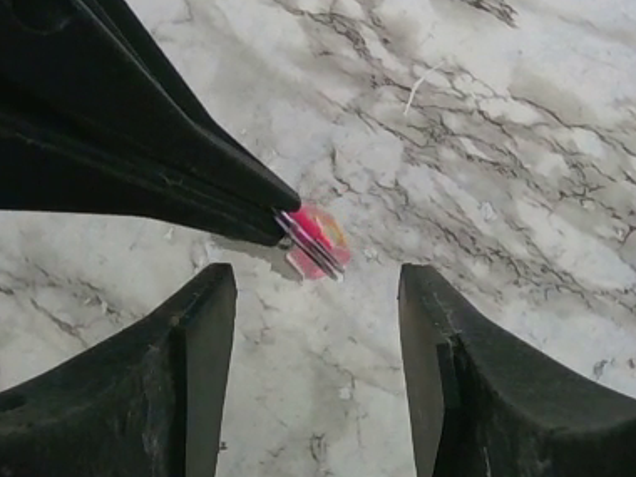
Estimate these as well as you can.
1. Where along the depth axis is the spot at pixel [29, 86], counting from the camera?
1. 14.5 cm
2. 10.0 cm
2
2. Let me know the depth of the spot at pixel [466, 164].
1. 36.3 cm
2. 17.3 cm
1
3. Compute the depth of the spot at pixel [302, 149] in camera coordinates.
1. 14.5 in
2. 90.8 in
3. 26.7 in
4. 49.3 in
1
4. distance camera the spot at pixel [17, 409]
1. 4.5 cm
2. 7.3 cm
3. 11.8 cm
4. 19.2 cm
2
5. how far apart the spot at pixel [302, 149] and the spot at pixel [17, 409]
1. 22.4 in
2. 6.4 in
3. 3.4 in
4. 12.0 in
4
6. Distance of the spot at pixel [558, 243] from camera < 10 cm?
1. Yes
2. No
2
